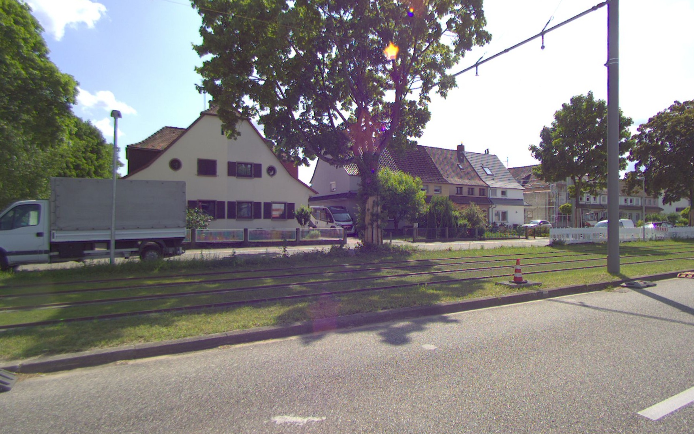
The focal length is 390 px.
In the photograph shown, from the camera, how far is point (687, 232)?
3264cm

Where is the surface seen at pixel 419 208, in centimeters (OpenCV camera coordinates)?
(671, -72, 3535)

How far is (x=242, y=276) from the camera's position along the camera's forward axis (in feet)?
33.7

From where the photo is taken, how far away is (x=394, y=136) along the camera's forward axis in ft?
62.1

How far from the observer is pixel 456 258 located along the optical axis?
15.0 meters

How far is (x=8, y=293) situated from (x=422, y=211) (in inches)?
1184

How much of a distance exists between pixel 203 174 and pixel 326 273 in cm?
1939

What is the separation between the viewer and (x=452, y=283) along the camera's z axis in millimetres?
8719

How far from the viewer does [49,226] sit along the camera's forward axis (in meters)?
12.0

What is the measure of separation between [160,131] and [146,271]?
21.2 metres

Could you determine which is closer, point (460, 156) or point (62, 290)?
point (62, 290)

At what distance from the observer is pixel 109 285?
8959 millimetres

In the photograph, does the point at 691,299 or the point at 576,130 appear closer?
the point at 691,299

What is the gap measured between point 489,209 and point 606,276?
3913 cm

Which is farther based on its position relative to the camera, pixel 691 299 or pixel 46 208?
pixel 46 208

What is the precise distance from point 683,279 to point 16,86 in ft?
61.7

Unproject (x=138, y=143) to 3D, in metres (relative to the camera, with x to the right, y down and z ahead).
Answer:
(-14.17, -4.84, 26.99)

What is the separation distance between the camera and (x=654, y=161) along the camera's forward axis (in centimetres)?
3483

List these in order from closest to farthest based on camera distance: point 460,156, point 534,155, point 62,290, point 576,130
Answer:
point 62,290 → point 576,130 → point 534,155 → point 460,156

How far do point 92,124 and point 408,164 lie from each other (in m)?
33.2

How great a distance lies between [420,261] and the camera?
13751 mm

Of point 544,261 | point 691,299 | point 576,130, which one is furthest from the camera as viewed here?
point 576,130

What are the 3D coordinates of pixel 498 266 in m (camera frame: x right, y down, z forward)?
(4.82, 1.52, 12.15)
